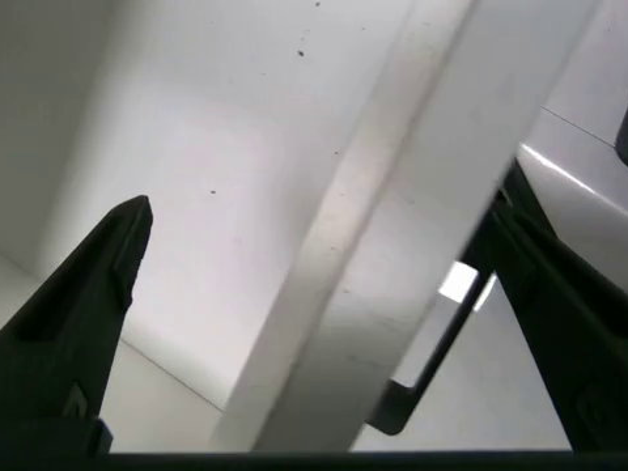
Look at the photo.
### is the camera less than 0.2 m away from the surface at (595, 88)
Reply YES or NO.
NO

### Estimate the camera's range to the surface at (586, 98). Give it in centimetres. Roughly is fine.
35 cm

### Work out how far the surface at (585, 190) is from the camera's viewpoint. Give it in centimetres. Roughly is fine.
35 cm

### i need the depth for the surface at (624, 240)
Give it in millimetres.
350 mm

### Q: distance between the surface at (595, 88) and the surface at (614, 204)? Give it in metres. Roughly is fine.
0.09 m

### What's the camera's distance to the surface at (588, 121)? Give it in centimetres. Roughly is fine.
35 cm

